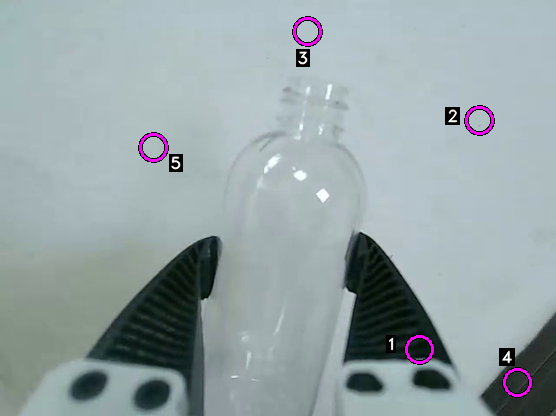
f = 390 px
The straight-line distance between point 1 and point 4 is seventeen centimetres.
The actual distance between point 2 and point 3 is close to ten centimetres.
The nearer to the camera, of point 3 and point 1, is point 1.
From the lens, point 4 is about twenty-one centimetres away.
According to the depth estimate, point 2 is twenty-one centimetres from the camera.
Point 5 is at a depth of nineteen centimetres.
